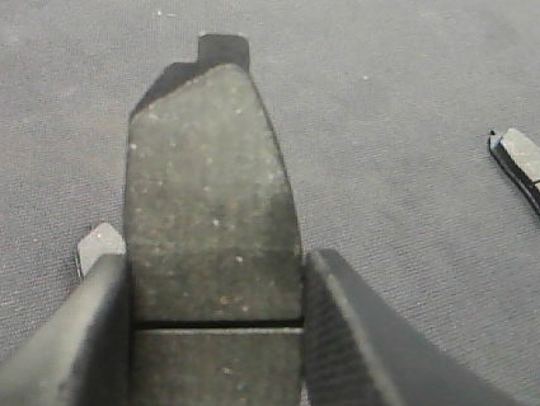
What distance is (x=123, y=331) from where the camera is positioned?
11.1 centimetres

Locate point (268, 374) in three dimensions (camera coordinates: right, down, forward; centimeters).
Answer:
(0.0, 3.1, 11.8)

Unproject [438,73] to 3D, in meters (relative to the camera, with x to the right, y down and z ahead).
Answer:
(0.146, -0.113, 0.550)

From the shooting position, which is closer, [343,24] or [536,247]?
[536,247]

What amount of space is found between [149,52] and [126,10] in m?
0.054

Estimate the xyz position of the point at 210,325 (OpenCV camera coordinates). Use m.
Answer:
(-0.011, 0.022, 0.118)

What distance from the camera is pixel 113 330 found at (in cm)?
10.2

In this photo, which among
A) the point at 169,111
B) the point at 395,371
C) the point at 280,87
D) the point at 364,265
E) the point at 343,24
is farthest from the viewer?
the point at 343,24

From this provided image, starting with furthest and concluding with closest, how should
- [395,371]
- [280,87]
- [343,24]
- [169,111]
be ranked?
[343,24], [280,87], [169,111], [395,371]

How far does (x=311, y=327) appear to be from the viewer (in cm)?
11.3

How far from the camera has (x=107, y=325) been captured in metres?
0.098

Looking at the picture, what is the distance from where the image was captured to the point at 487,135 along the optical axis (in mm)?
515

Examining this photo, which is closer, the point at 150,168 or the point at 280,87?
the point at 150,168

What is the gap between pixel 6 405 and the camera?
7.2 cm

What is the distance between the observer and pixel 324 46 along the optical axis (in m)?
0.537

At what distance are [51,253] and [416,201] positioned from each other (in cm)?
25.0

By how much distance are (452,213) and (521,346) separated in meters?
0.096

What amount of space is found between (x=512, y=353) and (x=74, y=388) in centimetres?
37.6

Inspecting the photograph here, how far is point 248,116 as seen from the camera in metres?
0.117

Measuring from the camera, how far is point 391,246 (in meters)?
0.429

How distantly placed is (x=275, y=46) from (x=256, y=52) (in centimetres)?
2.2

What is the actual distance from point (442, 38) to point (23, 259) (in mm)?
416

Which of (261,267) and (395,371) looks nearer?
(395,371)
